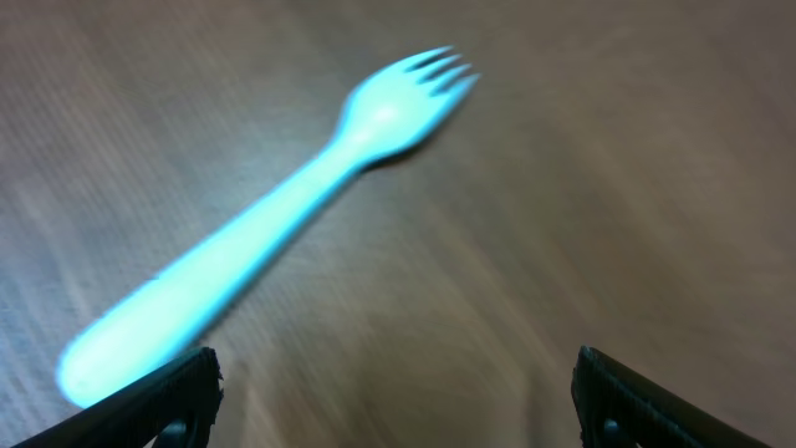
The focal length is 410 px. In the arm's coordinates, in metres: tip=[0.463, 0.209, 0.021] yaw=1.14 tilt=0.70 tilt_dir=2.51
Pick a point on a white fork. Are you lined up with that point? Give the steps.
White fork: pixel (396, 106)
Spot straight below the gripper: (377, 356)
Error right in the picture ≈ 0.004 m
Error up in the picture ≈ 0.082 m
Picture right, in the arm's axes = (cos(yaw), sin(yaw)) = (cos(1.14), sin(1.14)) = (0.418, 0.909)
Picture up, in the arm's axes = (-sin(yaw), cos(yaw)) = (-0.909, 0.418)
Move = error right × picture right + error up × picture up = 0.004 × (0.418, 0.909) + 0.082 × (-0.909, 0.418) = (-0.073, 0.038) m
Target = tip + move = (0.463, 0.209) + (-0.073, 0.038) = (0.390, 0.247) m
Length of the move = √((-0.073)² + 0.038²) = 0.082 m
Lined up (within 0.02 m)? 0.082 ≥ 0.02, so no
